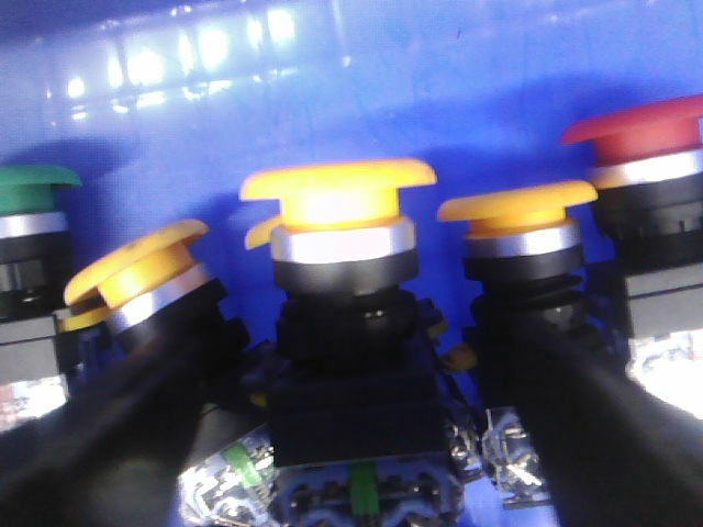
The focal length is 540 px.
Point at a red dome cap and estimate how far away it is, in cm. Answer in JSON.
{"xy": [657, 129], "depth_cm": 12.6}
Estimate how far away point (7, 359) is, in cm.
13.3
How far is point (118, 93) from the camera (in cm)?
16.3
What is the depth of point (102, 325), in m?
0.145
